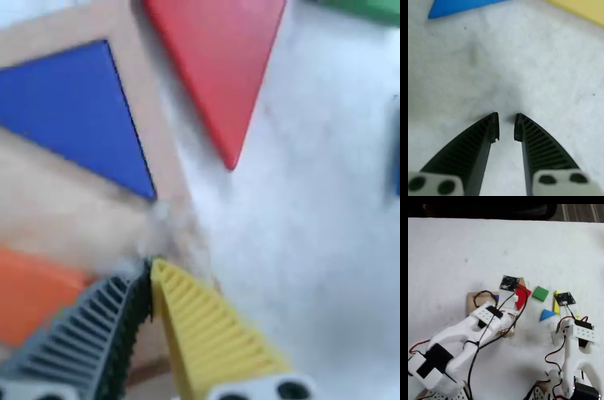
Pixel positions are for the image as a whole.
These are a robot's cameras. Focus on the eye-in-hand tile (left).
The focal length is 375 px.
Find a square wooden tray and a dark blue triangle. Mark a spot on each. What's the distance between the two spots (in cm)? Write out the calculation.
Square wooden tray: at (153, 124), depth ~ 11.3 cm
Dark blue triangle: at (62, 107), depth ~ 10.9 cm
Gap across the image ~ 2.6 cm
Depth gap = 11.3 - 10.9 = 0.4 cm
Total distance = sqrt(gap across the image**2 + depth gap**2) = sqrt(2.6**2 + 0.4**2) = 2.6 cm
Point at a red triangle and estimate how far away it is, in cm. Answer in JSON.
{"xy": [218, 59], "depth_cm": 11.0}
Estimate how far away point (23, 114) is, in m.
0.108
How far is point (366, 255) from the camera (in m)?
0.132
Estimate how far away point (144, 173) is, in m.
0.113
